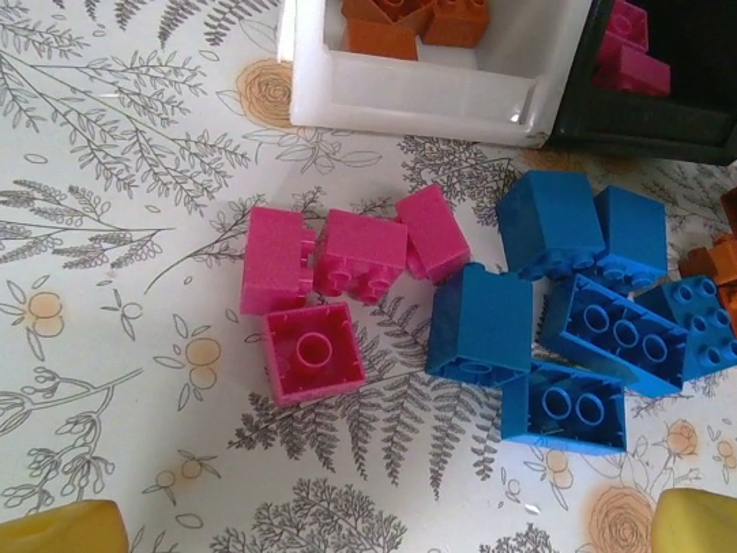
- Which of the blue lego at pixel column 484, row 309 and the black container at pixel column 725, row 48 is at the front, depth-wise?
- The blue lego.
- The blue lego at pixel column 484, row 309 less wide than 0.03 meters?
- No.
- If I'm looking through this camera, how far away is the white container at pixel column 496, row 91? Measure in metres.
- 0.231 meters.
